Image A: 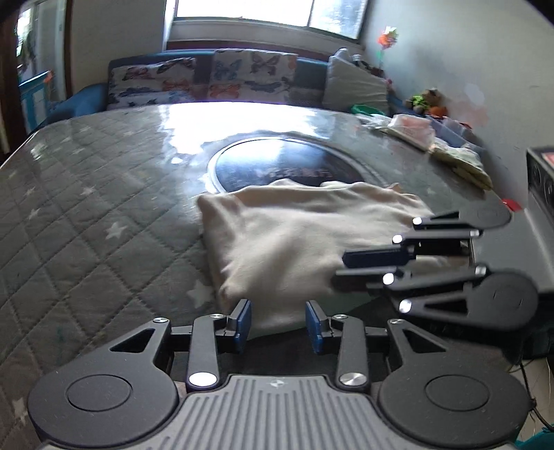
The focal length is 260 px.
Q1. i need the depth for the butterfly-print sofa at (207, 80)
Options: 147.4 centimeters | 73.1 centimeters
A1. 147.4 centimeters

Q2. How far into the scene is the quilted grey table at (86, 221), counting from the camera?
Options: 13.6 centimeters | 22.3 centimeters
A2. 22.3 centimeters

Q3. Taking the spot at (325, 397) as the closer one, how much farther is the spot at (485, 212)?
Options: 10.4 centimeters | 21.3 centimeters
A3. 10.4 centimeters

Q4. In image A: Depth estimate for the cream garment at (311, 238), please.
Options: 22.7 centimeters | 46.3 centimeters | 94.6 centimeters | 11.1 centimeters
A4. 22.7 centimeters

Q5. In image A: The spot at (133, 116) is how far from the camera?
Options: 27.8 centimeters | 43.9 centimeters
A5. 43.9 centimeters

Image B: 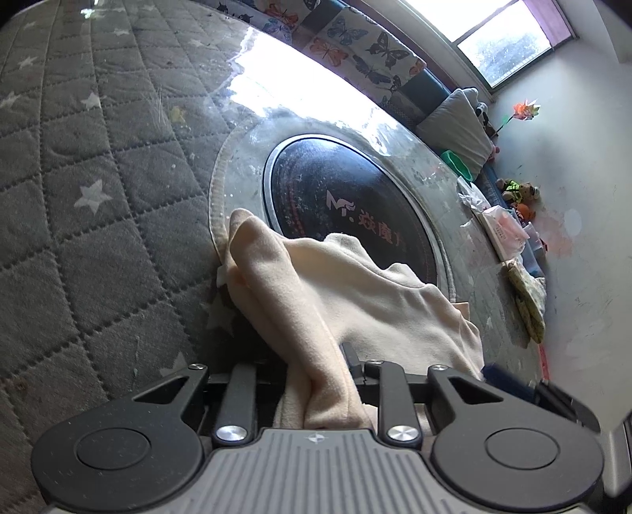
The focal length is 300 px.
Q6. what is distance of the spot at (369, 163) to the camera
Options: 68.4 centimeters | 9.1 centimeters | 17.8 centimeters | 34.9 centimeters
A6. 34.9 centimeters

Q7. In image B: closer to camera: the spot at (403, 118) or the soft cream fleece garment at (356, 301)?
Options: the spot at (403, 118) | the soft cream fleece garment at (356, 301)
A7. the soft cream fleece garment at (356, 301)

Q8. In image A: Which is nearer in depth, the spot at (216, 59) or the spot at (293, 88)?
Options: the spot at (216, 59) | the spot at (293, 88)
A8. the spot at (216, 59)

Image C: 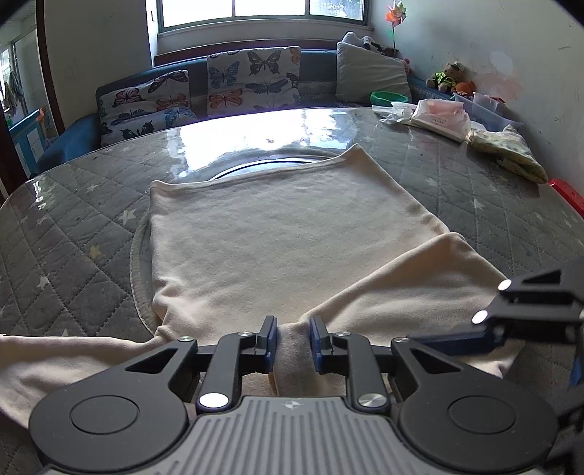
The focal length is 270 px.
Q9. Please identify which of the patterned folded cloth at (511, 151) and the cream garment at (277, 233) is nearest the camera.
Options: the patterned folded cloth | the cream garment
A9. the cream garment

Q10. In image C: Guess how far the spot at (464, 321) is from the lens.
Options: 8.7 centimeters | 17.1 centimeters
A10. 17.1 centimeters

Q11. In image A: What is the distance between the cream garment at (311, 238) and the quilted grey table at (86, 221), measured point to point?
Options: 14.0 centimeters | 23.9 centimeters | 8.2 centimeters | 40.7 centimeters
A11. 23.9 centimeters

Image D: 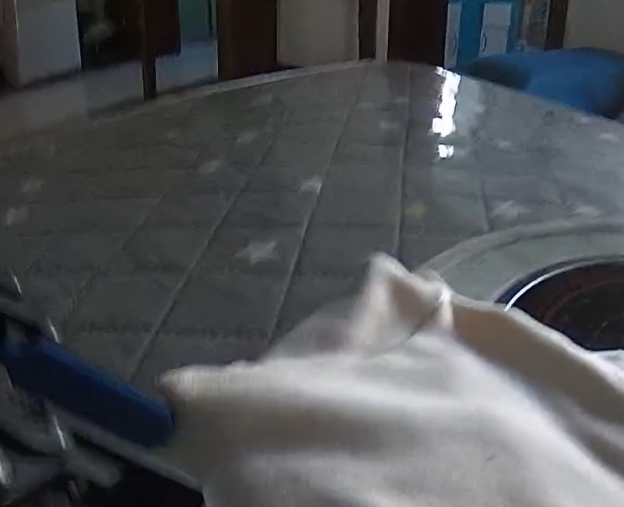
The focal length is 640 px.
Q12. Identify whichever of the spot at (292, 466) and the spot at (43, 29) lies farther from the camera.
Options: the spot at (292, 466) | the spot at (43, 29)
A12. the spot at (43, 29)

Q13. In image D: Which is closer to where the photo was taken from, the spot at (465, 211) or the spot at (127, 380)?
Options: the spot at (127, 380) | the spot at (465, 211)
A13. the spot at (127, 380)

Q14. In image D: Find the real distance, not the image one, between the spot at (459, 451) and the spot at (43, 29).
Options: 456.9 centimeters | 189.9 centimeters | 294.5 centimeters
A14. 456.9 centimeters

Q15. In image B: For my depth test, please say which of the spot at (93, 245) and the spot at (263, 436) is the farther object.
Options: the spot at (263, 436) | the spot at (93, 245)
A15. the spot at (93, 245)

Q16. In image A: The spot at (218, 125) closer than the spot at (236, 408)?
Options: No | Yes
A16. No

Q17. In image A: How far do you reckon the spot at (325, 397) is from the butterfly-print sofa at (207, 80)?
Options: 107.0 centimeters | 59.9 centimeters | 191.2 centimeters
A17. 191.2 centimeters

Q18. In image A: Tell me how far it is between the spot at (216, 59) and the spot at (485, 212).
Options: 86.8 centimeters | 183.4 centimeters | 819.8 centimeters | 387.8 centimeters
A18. 183.4 centimeters

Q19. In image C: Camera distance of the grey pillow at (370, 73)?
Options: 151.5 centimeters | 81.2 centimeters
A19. 151.5 centimeters

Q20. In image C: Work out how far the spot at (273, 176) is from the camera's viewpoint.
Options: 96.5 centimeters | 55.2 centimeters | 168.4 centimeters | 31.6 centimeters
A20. 31.6 centimeters

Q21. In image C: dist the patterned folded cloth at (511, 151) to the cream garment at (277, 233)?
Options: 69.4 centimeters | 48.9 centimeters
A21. 48.9 centimeters

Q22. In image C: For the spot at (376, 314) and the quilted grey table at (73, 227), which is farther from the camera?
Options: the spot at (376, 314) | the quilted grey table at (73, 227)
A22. the quilted grey table at (73, 227)

